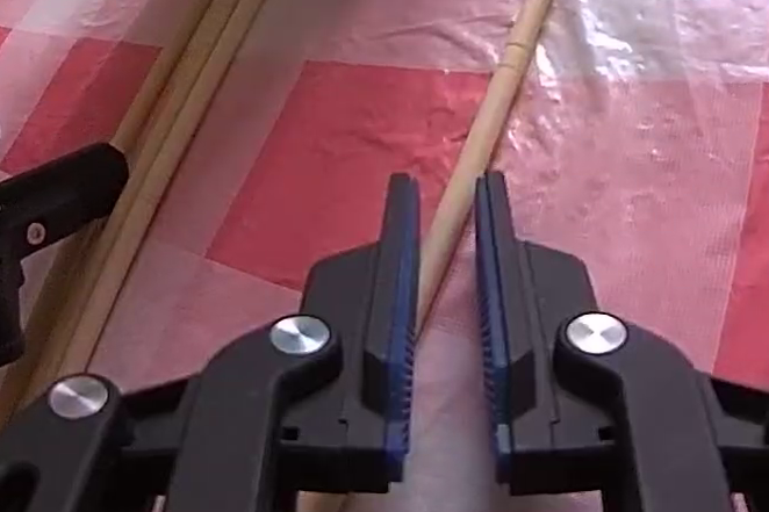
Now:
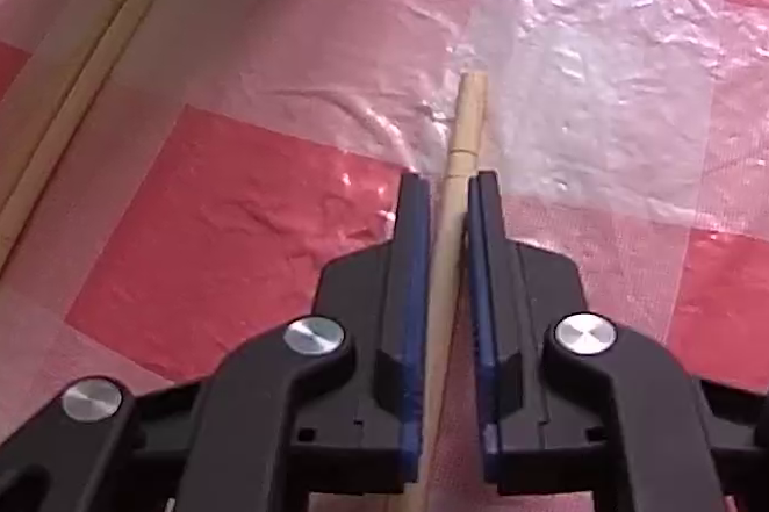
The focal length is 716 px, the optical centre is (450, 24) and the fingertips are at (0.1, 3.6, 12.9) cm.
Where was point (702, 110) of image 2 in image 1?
out of view
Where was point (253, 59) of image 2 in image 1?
[360, 14]
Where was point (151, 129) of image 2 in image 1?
[276, 87]
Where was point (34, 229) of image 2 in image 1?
[176, 187]
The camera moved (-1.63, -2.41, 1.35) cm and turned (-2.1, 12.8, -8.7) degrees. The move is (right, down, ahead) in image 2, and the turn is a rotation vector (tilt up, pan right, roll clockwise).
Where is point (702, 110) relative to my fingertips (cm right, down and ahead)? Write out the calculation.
Same point in image 1: out of view, so can't triangulate
Estimated depth: about 13.7 cm
Right of the camera: about 5.1 cm
Down from the camera: about 1.7 cm
Offset = (right, down, depth) - fingertips = (5.1, 1.7, 13.7) - (0.1, 3.6, 12.9) = (5.0, -1.9, 0.8) cm
Between the fingers? maybe
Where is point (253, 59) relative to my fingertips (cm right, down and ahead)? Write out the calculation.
Same point in image 1: (360, 14)
Lens distortion: small
With the camera's turn undone = (360, 14) rotated by (2.1, -12.8, 8.7) degrees = (195, -40)
Shift in y = -40 - 59 = -99 px
Pixels from centre = -40 - 24 = -64 px
Depth = (focal length * move down - pixels from centre * move ahead) / shift = (716 * (-2.41) - (-64) * 1.35) / (-99) = (-1725.56 - (-86.4)) / (-99) = -1639.16 / (-99) = 16.6 cm
Right of the camera = (x - centre x) * depth / focal length = (253 - 450) * 16.6 / 716 = -4.6 cm
Down from the camera = (y - centre y) * depth / focal length = (59 - 24) * 16.6 / 716 = 0.8 cm
Offset = (right, down, depth) - fingertips = (-4.6, 0.8, 16.6) - (0.1, 3.6, 12.9) = (-4.7, -2.8, 3.7) cm
Between the fingers? no
